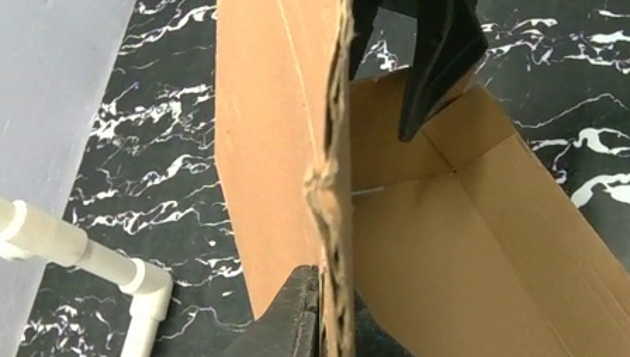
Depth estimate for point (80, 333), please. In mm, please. From where the picture was taken, point (80, 333) is about 640 mm away.
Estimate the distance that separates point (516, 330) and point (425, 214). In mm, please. Point (516, 330) and point (425, 214) sit about 109 mm from each other.
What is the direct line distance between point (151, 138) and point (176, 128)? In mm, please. The actual distance between point (151, 138) and point (176, 128) is close to 39 mm.
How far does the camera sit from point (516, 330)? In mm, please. The camera's distance to point (516, 330) comes out to 374 mm.
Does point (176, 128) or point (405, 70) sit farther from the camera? When point (176, 128) and point (405, 70) are compared by camera distance, the farther is point (176, 128).
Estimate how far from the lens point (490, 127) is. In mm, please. Along the camera's viewing axis, point (490, 127) is 439 mm out.
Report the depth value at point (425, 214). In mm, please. Judging by eye, point (425, 214) is 443 mm from the camera.
